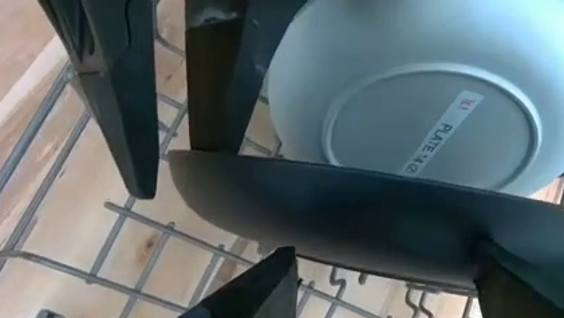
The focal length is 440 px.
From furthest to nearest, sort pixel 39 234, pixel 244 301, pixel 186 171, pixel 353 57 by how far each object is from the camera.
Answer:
pixel 39 234 → pixel 353 57 → pixel 186 171 → pixel 244 301

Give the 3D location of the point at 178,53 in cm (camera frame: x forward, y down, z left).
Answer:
(33.9, -7.8, 7.5)

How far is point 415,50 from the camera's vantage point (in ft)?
0.501

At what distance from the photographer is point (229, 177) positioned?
117 millimetres

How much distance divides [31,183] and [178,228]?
3.82 inches

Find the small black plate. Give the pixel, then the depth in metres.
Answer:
[419,216], 0.101 metres

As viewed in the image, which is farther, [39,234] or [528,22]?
[39,234]

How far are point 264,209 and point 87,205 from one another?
0.233 m

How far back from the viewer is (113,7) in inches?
4.29

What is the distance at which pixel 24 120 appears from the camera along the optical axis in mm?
311

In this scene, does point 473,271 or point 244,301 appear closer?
point 244,301

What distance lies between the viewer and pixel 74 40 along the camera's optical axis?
0.412 ft

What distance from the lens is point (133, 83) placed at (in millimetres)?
117

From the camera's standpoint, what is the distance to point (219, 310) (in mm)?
70

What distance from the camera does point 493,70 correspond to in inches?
5.84

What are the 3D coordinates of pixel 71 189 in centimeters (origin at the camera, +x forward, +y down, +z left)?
(31.0, 2.1, 14.0)

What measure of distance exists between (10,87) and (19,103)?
0.012 m

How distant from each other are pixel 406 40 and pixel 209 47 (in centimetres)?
6.8
